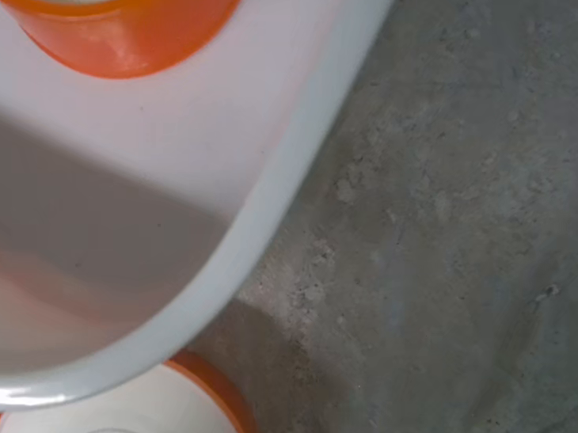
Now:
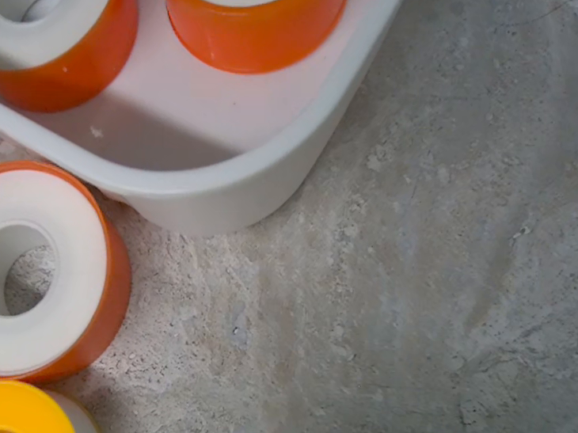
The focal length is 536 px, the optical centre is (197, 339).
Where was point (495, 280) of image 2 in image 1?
[506, 362]
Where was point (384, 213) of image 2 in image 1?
[359, 268]
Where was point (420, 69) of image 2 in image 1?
[416, 38]
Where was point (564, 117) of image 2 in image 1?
out of view
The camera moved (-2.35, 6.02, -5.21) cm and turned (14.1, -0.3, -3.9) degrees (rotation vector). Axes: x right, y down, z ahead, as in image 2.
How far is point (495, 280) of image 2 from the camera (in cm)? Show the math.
In image 1: (506, 362)
Lens distortion: small
Corrected for the turn = (506, 362) rotated by (-14.1, 0.3, 3.9) degrees = (518, 521)
Shift in y = 521 - 280 = 241 px
Pixels from centre = 521 - 339 = 182 px
Depth = (focal length · move down - pixels from centre · move ahead) / shift = (536 · 6.02 - 182 · (-5.21)) / 241 = (3226.72 - (-948.22)) / 241 = 4174.94 / 241 = 17.3 cm
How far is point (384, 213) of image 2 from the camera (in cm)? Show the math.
In image 1: (359, 268)
Lens distortion: small, but non-square pixels can throw off triangulation
Estimated depth ≈ 18.6 cm
